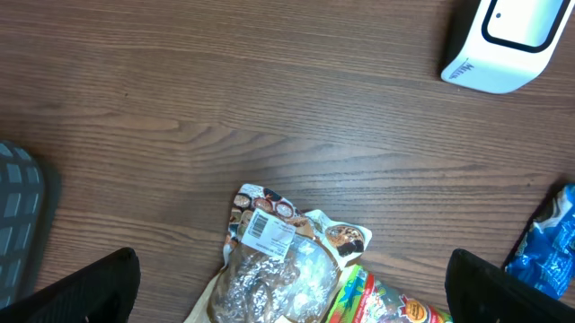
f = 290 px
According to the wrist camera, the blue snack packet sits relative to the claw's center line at 17.3cm down.
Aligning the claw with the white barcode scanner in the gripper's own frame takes 22.2cm to the right and 5.5cm up.
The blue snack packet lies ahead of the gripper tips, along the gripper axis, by 17.0cm.
